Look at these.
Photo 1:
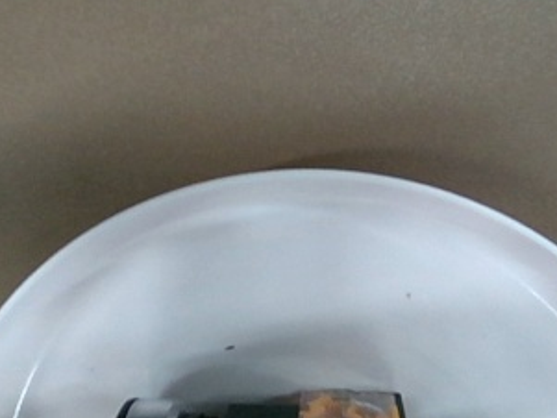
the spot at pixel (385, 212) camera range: 164 mm
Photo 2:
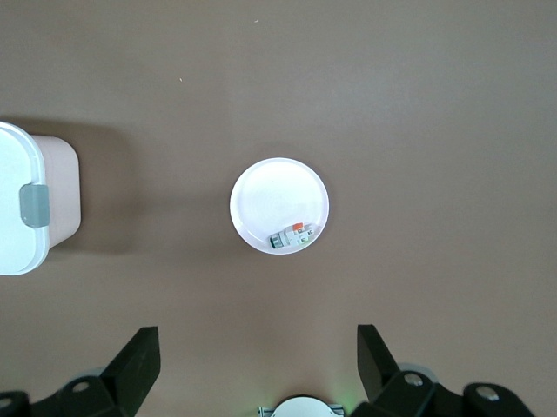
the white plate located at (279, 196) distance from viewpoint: 639 mm
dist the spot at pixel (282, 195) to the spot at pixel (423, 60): 344 mm
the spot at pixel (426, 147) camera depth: 615 mm
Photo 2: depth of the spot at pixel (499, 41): 574 mm
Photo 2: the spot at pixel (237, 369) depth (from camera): 723 mm
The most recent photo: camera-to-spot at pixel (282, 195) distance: 638 mm
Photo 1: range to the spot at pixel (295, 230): 168 mm
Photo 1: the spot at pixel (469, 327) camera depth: 172 mm
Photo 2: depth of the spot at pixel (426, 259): 659 mm
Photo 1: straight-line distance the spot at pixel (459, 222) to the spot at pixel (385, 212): 17 mm
